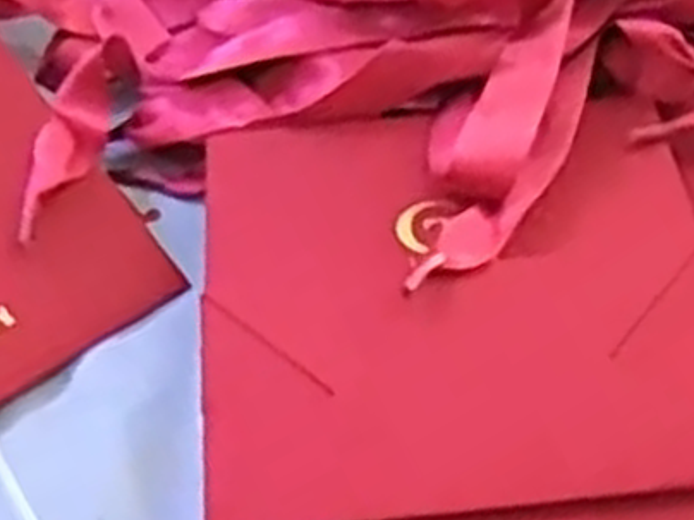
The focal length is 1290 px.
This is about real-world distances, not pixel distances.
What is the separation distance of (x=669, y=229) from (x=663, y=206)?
1.0 centimetres

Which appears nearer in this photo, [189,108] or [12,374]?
[12,374]

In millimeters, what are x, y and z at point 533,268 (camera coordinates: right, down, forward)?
(51, 2, 351)

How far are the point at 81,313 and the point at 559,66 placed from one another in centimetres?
16.0

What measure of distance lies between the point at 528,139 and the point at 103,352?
13.9 centimetres

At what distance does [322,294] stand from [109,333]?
77mm

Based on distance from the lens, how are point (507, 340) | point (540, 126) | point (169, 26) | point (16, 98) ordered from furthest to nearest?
point (169, 26) > point (16, 98) > point (540, 126) > point (507, 340)

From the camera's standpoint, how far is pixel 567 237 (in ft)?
1.17

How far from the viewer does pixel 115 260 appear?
399 millimetres

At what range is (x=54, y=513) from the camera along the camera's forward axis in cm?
35.0

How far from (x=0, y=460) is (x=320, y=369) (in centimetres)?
9.9

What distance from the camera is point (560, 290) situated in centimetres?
34.5

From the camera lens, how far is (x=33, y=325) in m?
0.38

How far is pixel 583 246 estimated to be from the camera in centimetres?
35.5

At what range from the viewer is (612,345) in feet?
1.08

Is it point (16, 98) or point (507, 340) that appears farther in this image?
point (16, 98)

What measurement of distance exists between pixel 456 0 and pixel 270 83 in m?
0.07

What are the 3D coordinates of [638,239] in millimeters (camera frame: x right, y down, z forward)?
(81, -6, 354)

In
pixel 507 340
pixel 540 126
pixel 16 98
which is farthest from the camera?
pixel 16 98

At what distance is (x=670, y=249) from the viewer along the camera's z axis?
0.35 meters

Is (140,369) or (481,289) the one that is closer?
(481,289)

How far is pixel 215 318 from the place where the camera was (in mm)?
348

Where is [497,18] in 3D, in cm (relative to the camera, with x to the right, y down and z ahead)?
(4.8, -7.7, 41.2)
